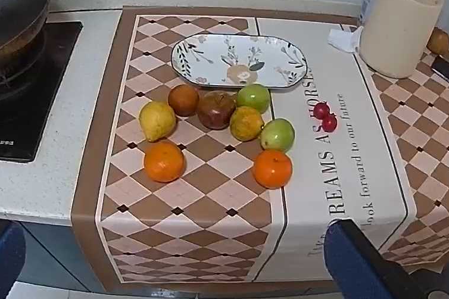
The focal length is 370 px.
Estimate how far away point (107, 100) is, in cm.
69.3
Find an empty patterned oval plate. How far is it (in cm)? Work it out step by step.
Pixel: (239, 62)
Edge pixels: (171, 59), (306, 64)
Apparent size = sqrt((306 - 171)^2 + (64 - 59)^2) = 135 px
Real size: about 28.1 cm
Depth = focal length * real size / apparent size = 370 * 28.1 / 135 = 77.0 cm
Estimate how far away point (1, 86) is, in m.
0.680
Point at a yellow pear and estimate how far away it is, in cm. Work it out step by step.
Pixel: (157, 120)
Edge pixels: (140, 128), (174, 112)
Apparent size = sqrt((174 - 140)^2 + (128 - 112)^2) = 38 px
Real size: about 6.2 cm
Depth = focal length * real size / apparent size = 370 * 6.2 / 38 = 60.4 cm
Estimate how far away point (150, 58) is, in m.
0.767
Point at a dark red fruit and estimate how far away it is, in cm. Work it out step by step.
Pixel: (217, 110)
Edge pixels: (212, 129), (219, 91)
Apparent size = sqrt((219 - 212)^2 + (129 - 91)^2) = 39 px
Real size: about 6.5 cm
Depth = focal length * real size / apparent size = 370 * 6.5 / 39 = 61.7 cm
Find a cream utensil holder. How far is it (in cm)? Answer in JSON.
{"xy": [400, 36], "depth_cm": 64.1}
